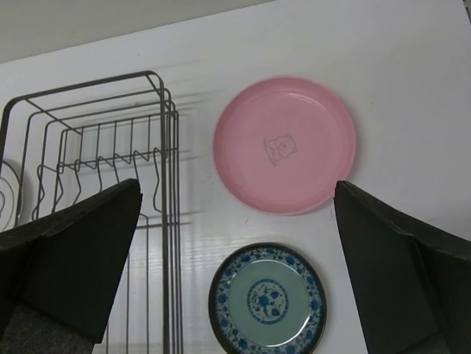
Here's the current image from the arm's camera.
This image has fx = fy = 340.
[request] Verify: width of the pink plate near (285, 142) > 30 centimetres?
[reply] no
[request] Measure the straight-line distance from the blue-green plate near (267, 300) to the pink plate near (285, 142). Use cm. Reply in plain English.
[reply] approx 21.2 centimetres
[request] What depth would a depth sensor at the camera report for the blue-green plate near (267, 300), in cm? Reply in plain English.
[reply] 43.5 centimetres from the camera.
